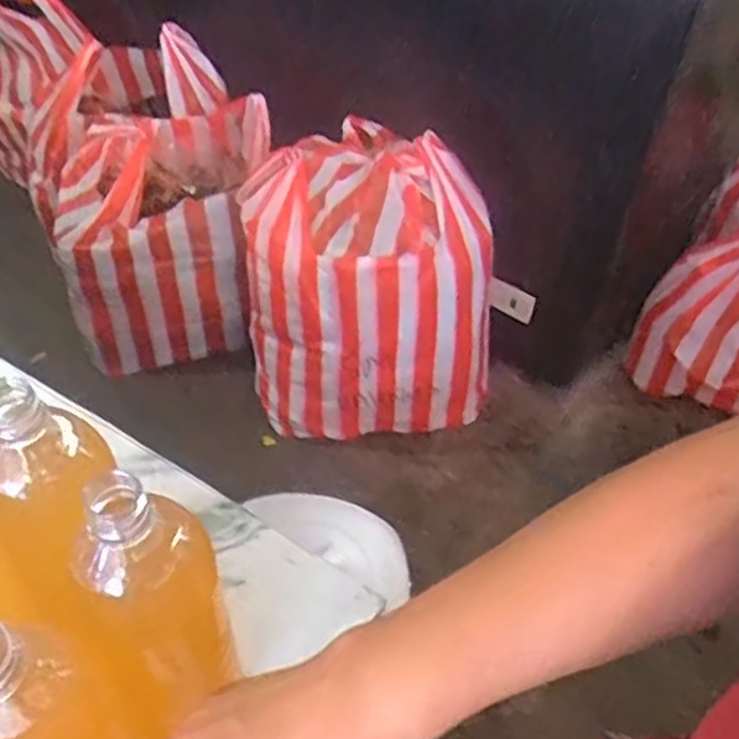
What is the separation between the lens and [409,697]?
325 mm

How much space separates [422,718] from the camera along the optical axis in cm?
32.3

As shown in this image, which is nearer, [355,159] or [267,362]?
[355,159]

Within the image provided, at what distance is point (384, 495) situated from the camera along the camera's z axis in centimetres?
163.1

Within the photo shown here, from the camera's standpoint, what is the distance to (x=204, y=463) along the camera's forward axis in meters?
1.80

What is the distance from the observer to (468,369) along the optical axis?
148.5cm

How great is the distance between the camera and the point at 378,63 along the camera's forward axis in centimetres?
162.2

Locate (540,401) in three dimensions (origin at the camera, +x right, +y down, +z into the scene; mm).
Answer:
(338, 64, 1574)

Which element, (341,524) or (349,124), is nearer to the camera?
(341,524)

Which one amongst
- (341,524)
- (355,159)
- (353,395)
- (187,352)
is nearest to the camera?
(341,524)

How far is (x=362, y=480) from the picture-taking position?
1.62m

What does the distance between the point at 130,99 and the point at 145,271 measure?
1.822ft

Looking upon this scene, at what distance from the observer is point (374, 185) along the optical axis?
1.27 m

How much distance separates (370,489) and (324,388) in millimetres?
280

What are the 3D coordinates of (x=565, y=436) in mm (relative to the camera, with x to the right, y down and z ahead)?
(388, 133, 1581)

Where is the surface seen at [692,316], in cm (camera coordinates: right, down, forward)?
(60.1, -9.9, 148.7)

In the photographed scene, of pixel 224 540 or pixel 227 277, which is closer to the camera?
pixel 224 540

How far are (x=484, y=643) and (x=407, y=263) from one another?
96.0 centimetres

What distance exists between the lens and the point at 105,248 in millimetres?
1419

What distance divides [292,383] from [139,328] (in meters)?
0.35

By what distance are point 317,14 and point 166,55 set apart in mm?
315

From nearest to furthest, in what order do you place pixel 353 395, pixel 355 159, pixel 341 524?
pixel 341 524
pixel 355 159
pixel 353 395

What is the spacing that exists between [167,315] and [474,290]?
620mm
